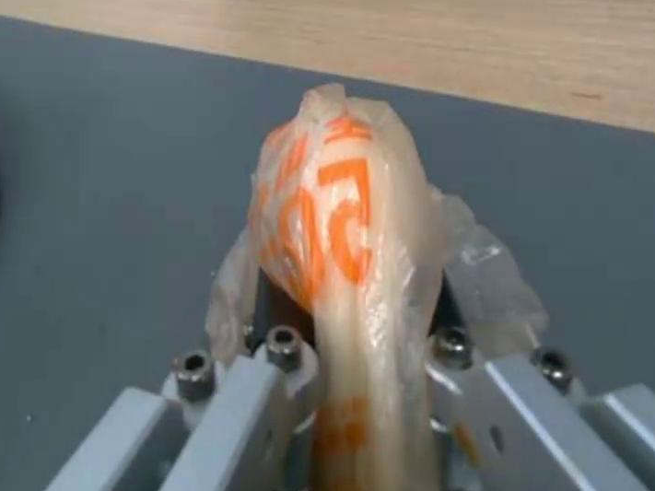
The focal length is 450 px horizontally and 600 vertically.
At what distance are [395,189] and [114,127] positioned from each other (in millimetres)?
168

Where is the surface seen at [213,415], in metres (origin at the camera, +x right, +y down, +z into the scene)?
(-0.018, 0.020, 0.071)

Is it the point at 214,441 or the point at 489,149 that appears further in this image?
the point at 489,149

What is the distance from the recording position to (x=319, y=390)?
92 millimetres

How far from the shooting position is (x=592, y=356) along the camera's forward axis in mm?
128

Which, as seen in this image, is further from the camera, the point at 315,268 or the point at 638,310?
the point at 638,310

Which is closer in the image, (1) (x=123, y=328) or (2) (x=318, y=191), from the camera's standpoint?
(2) (x=318, y=191)

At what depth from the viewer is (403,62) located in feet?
0.814

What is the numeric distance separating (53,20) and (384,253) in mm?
333

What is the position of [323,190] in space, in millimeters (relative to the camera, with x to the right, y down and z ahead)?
(-1, -10, 104)

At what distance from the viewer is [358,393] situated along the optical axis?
93 millimetres

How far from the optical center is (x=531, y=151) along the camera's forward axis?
0.188 meters

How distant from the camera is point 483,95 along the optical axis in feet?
0.728

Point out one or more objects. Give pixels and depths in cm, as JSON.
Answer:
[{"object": "single wrapped bun", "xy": [337, 214], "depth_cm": 10.2}]

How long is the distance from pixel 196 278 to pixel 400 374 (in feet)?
0.273

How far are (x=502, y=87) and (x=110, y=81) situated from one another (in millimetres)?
211

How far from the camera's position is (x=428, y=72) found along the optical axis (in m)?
0.239

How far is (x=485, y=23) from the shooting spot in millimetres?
277
